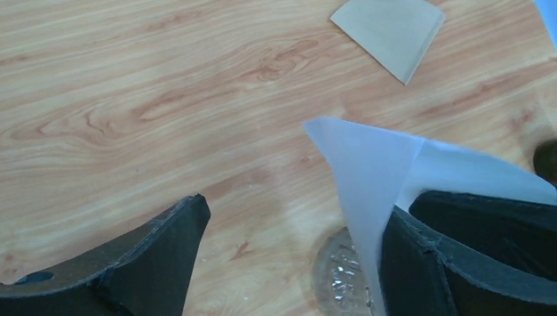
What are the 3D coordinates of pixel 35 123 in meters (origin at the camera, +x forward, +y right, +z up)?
(0.342, -0.214, 0.031)

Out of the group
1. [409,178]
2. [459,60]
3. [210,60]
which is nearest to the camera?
[409,178]

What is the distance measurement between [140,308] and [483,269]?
0.077 metres

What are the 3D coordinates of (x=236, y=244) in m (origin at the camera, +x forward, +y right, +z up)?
(0.370, -0.040, -0.083)

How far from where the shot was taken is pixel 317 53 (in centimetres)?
42.4

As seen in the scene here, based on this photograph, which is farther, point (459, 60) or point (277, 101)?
point (459, 60)

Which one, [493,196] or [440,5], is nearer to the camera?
[493,196]

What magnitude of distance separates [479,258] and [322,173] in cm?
31.7

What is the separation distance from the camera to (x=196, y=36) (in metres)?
0.393

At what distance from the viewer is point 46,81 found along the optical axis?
1.148 feet

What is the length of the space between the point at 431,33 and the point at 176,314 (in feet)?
1.499

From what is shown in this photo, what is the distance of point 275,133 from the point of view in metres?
0.398

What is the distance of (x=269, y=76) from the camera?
406 mm

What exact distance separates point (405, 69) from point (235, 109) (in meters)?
0.209

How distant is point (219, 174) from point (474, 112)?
322 millimetres

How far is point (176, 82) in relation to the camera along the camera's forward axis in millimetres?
380

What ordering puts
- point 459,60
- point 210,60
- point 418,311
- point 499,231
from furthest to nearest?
point 459,60, point 210,60, point 499,231, point 418,311

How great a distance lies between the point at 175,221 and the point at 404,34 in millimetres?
417

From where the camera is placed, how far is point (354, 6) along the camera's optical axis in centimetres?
43.6

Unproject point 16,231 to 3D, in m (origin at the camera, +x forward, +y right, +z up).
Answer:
(0.326, -0.221, -0.062)

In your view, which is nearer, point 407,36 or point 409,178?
point 409,178

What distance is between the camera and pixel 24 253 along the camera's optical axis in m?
0.325

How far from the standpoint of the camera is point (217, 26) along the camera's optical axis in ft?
1.313
